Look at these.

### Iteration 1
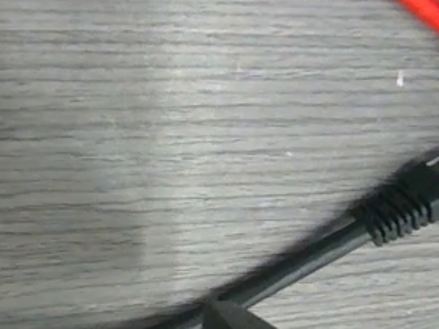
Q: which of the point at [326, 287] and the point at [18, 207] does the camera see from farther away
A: point at [326, 287]
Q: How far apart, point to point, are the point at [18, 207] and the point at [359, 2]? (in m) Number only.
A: 0.092
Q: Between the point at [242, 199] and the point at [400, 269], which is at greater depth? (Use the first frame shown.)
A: point at [400, 269]
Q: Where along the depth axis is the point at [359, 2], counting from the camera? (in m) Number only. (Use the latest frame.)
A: 0.171

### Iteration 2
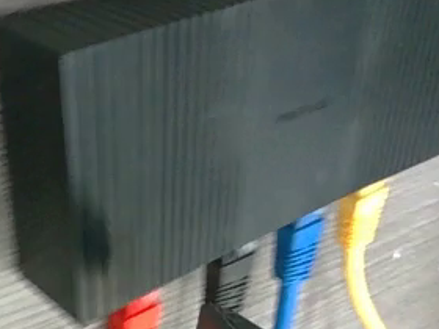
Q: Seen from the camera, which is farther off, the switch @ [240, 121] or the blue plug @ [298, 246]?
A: blue plug
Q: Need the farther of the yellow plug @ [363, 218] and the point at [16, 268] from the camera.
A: yellow plug @ [363, 218]
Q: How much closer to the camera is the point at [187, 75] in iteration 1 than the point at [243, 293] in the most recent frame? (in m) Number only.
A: 0.076

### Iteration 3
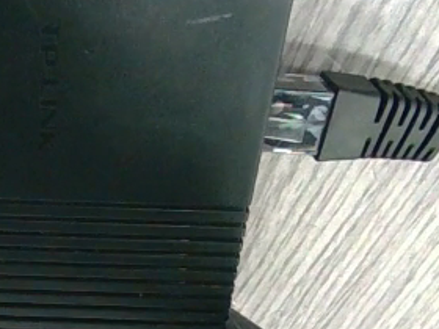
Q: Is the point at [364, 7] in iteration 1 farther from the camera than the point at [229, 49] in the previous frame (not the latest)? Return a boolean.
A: True

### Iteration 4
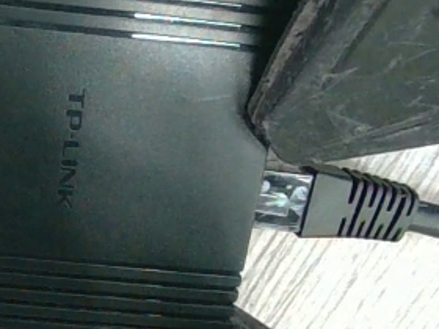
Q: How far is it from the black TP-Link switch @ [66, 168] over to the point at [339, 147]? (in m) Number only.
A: 0.043

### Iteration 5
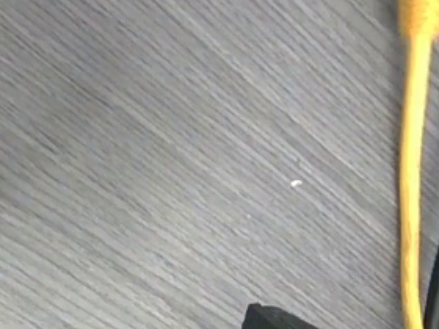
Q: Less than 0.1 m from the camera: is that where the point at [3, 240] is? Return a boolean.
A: False
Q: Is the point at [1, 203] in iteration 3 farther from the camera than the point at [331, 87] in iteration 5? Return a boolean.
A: False
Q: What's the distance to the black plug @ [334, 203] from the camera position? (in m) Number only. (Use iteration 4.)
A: 0.136
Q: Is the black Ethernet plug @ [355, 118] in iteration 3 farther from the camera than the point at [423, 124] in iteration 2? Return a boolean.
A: False
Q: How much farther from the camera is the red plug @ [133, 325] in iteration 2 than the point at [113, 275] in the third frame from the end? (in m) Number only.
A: 0.079
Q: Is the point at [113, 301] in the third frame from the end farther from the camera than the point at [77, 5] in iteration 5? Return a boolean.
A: False
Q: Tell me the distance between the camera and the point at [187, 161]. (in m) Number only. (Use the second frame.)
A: 0.153
